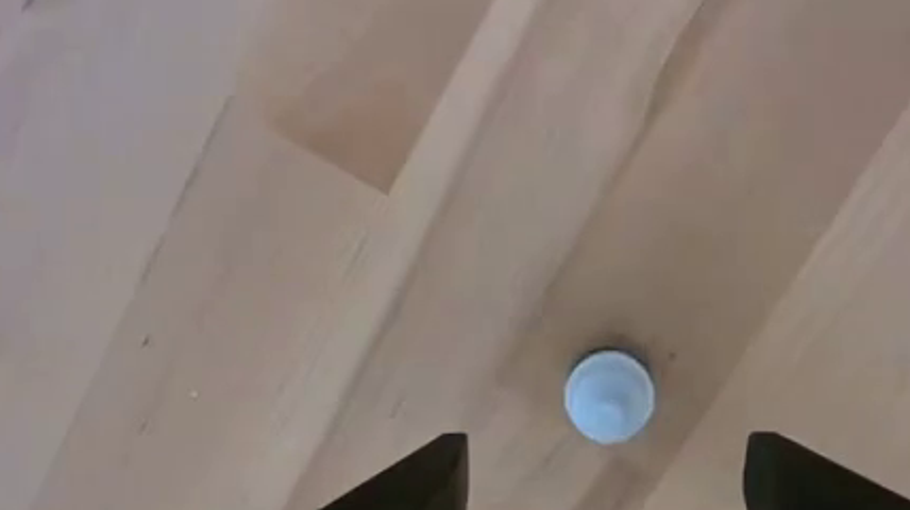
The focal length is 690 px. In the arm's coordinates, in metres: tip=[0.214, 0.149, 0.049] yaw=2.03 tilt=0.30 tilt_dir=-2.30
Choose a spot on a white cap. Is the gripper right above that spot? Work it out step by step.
White cap: at (609, 394)
Going straight down, the gripper lands at: (617, 426)
Error right in the picture ≈ -0.002 m
Error up in the picture ≈ 0.007 m
Picture right, in the arm's axes = (cos(yaw), sin(yaw)) = (cos(2.03), sin(2.03)) = (-0.443, 0.896)
Picture up, in the arm's axes = (-sin(yaw), cos(yaw)) = (-0.896, -0.443)
Move = error right × picture right + error up × picture up = -0.002 × (-0.443, 0.896) + 0.007 × (-0.896, -0.443) = (-0.005, -0.005) m
Goal = tip + move = (0.214, 0.149) + (-0.005, -0.005) = (0.209, 0.144) m
Distance to move = √((-0.005)² + (-0.005)²) = 0.007 m
Lined up (within 0.02 m)? 0.007 < 0.02, so yes
